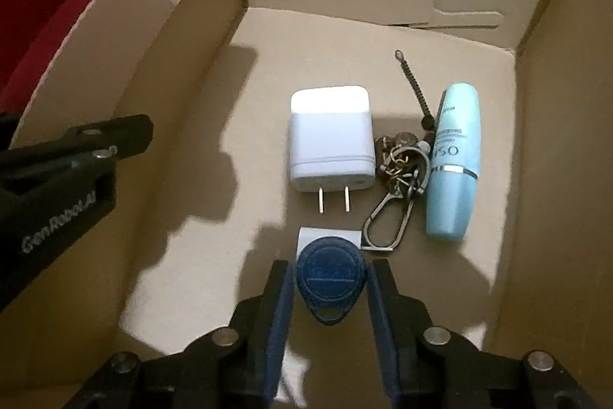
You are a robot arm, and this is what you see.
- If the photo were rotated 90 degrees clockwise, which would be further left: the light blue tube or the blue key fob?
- the blue key fob
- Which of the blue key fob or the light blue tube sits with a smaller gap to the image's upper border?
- the light blue tube
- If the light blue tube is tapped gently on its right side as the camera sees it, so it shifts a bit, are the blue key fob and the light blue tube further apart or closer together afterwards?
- closer together
